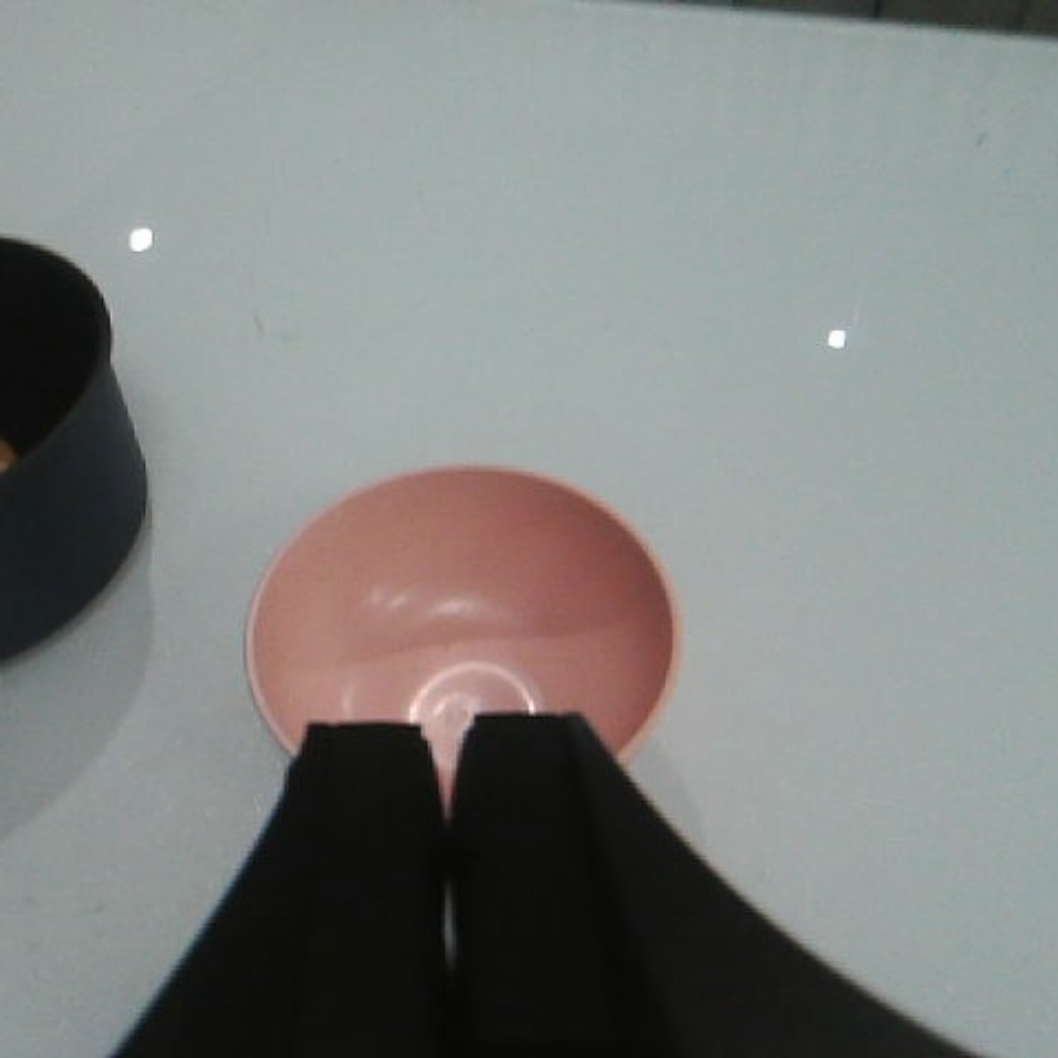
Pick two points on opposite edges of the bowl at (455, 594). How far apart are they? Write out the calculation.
Real span ≈ 13.8 cm
Opposite edges: (247, 651), (673, 592)
Apparent span = sqrt((673 - 247)^2 + (651 - 592)^2) = 430 px
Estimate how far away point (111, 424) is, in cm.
42.1
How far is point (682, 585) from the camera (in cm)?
42.0
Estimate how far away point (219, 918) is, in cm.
8.3
